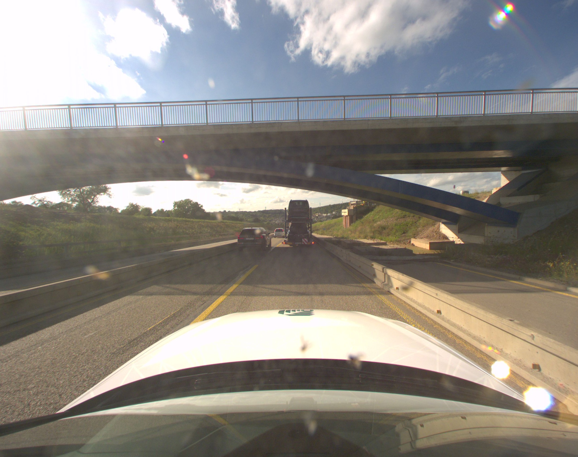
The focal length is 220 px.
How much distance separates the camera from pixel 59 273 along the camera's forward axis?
9113 millimetres

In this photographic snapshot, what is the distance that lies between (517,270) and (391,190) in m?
8.44

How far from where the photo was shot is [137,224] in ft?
213

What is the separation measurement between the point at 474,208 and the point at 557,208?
5.14m

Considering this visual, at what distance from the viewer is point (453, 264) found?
8.21 metres

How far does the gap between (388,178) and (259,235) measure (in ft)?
30.1

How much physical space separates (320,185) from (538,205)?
48.4 feet

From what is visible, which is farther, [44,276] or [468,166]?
[468,166]

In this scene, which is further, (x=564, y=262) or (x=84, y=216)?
(x=84, y=216)

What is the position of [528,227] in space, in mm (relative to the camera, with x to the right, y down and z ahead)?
(15294, 38, 14070)

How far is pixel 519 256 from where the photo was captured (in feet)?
24.4

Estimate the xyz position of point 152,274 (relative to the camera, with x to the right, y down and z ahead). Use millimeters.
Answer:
(-4529, 1508, 6977)

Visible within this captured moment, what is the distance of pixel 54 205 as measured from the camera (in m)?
71.9

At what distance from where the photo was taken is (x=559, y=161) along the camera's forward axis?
1816 cm

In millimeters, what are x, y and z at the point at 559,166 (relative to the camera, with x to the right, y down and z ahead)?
(22405, -5021, 18157)

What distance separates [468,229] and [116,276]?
937 inches

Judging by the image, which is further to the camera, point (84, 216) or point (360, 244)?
point (84, 216)

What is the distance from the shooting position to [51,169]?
15.6 meters

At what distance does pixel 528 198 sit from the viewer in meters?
16.9

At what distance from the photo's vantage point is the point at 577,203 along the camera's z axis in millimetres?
13949

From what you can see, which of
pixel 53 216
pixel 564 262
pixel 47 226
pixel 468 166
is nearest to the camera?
pixel 564 262

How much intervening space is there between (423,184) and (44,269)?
69.2ft

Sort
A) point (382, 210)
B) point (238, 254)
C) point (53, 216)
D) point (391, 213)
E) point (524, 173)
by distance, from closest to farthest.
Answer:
point (238, 254) < point (524, 173) < point (391, 213) < point (382, 210) < point (53, 216)
